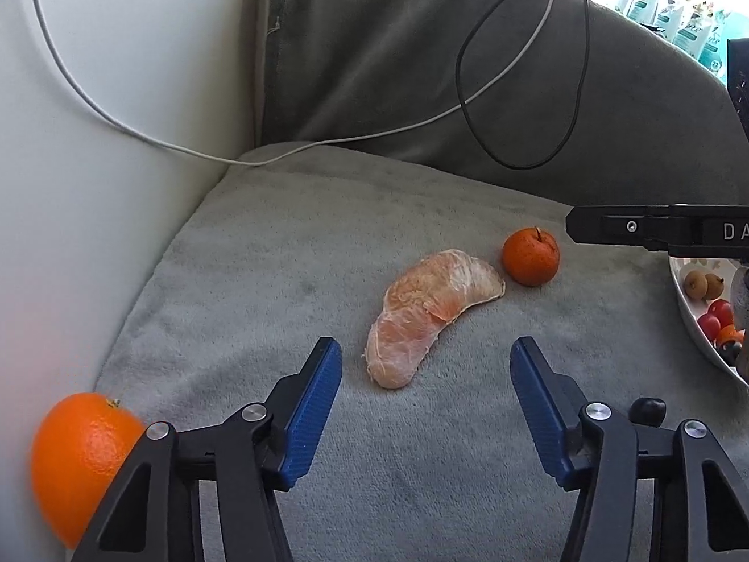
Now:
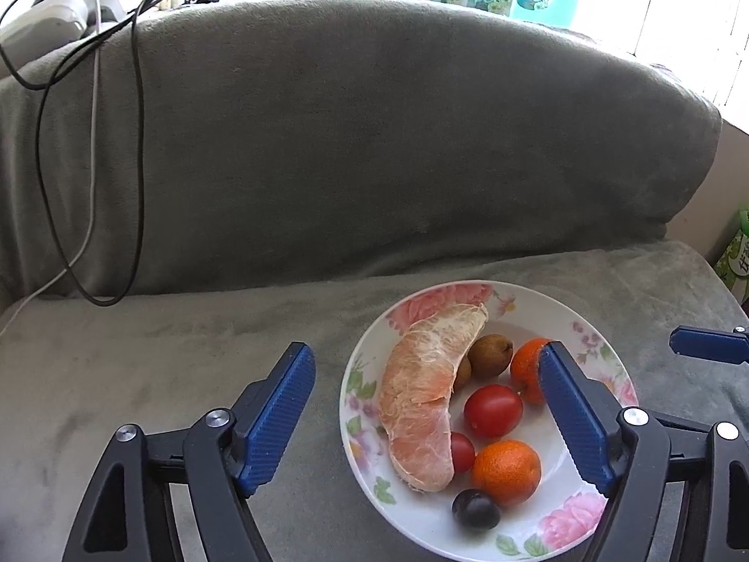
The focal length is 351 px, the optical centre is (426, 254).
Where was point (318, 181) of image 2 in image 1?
[640, 151]
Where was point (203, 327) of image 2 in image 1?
[551, 217]
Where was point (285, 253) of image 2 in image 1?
[594, 190]
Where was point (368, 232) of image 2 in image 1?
[643, 196]
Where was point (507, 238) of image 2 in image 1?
hidden
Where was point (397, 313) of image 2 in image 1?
hidden
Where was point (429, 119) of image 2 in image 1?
[700, 140]
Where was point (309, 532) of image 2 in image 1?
[648, 360]
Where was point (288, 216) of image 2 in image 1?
[612, 165]
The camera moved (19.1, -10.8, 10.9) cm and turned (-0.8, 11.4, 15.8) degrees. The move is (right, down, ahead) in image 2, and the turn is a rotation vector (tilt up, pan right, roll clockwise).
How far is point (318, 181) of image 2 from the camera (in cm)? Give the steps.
Match in image 1: (640, 151)
Lens distortion: too large to triangulate
Depth by eye ~ 22.2 cm
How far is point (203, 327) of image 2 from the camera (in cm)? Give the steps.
Match in image 1: (551, 217)
Lens distortion: too large to triangulate
Depth by eye ~ 20.2 cm
